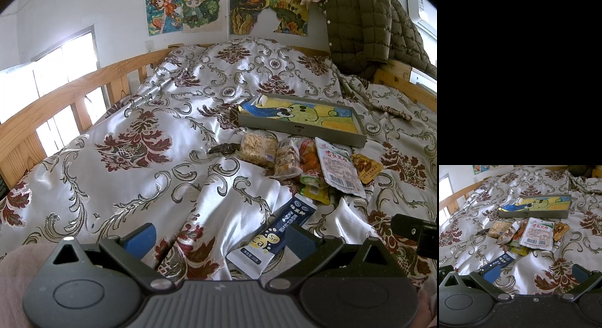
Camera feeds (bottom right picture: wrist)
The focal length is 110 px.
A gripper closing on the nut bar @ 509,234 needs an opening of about 0.032 meters.
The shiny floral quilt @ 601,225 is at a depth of 0.360 meters.
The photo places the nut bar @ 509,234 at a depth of 0.364 meters.
